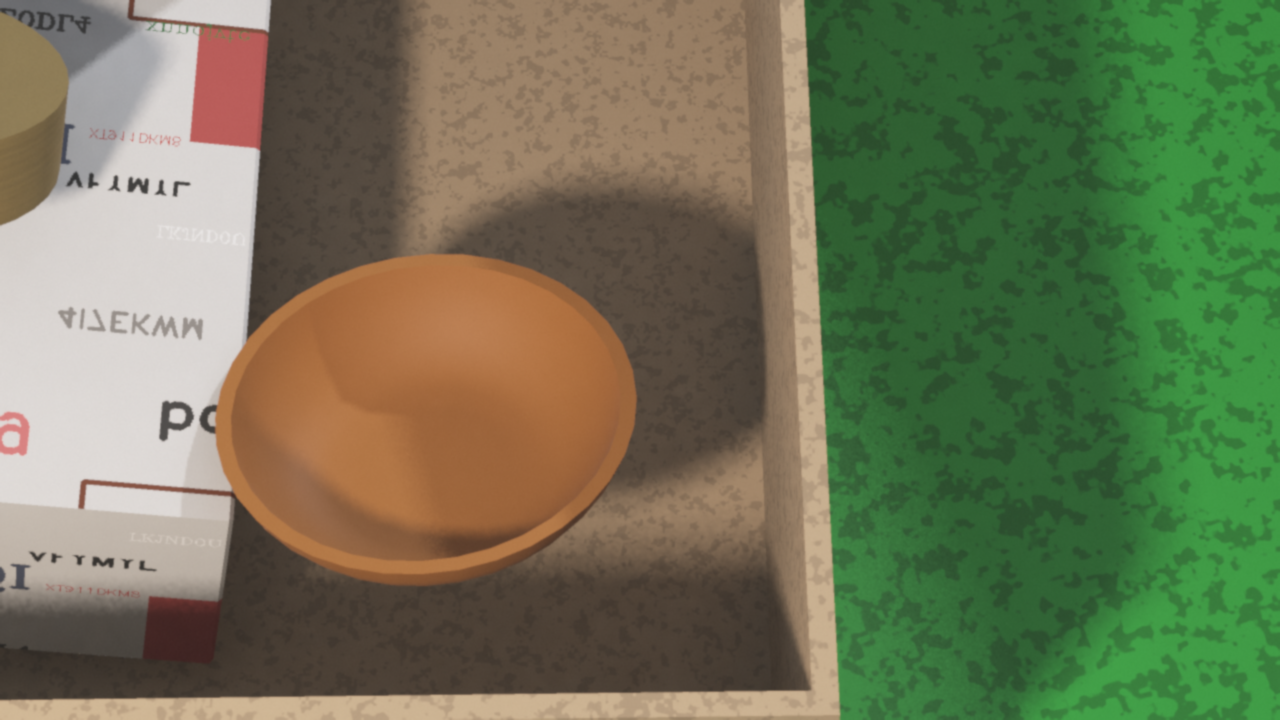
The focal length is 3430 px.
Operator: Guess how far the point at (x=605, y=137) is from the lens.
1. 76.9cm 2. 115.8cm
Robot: 1. 76.9cm
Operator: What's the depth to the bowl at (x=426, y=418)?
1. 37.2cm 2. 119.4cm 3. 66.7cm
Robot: 3. 66.7cm
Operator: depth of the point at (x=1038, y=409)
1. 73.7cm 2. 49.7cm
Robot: 1. 73.7cm
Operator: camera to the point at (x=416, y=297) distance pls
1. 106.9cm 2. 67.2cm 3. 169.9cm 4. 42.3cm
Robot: 2. 67.2cm
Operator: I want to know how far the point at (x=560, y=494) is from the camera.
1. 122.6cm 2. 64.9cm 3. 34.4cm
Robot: 2. 64.9cm
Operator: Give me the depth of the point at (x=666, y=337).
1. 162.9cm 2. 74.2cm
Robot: 2. 74.2cm
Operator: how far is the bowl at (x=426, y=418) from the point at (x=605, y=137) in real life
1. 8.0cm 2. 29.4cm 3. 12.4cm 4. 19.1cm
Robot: 3. 12.4cm
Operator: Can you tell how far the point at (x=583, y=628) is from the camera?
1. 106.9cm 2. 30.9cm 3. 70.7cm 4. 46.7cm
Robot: 3. 70.7cm
